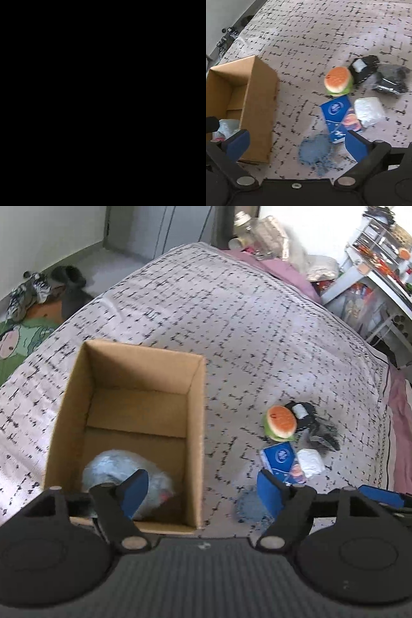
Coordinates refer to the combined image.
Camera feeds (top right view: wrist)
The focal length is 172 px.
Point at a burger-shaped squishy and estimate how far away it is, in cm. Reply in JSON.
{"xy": [339, 81], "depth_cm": 29.2}
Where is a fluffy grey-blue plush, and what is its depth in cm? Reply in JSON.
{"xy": [315, 150], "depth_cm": 27.0}
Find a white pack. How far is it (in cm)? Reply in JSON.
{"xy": [368, 111], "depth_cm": 24.9}
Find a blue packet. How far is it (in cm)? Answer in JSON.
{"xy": [340, 116], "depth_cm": 27.3}
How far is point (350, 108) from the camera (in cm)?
27.4
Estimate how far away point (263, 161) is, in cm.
29.8
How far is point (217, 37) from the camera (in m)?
1.393
